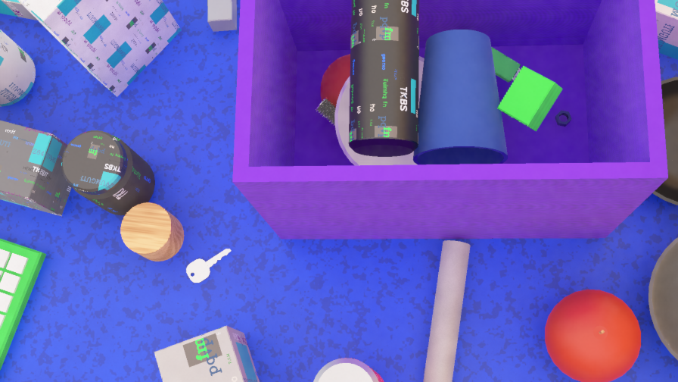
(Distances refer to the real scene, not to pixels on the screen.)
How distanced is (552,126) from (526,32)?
0.09 meters

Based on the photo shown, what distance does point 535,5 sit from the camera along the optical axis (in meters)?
0.78

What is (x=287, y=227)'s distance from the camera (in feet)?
2.59

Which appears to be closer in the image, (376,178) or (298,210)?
(376,178)

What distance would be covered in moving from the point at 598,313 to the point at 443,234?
0.15 metres

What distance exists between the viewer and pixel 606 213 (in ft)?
2.35

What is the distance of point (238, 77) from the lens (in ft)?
2.14

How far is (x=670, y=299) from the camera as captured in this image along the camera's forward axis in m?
0.79

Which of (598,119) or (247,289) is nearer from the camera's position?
(598,119)

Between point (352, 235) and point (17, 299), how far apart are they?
0.32 metres

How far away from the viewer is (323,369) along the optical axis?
68.4cm

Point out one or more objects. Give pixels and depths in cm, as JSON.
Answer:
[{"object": "cylinder", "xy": [152, 232], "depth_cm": 81.5}, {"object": "cup", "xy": [459, 102], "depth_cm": 67.2}, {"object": "jar", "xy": [107, 172], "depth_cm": 77.9}, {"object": "nut", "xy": [564, 114], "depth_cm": 84.2}]

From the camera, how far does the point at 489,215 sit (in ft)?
2.40

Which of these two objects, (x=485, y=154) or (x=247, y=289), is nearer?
(x=485, y=154)

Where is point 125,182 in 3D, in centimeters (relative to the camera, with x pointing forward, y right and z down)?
(79.5, -19.0, -0.8)

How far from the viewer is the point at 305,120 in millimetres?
870

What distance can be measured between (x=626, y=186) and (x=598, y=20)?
215mm

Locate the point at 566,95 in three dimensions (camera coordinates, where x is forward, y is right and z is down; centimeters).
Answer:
(85.1, 21.6, -9.1)
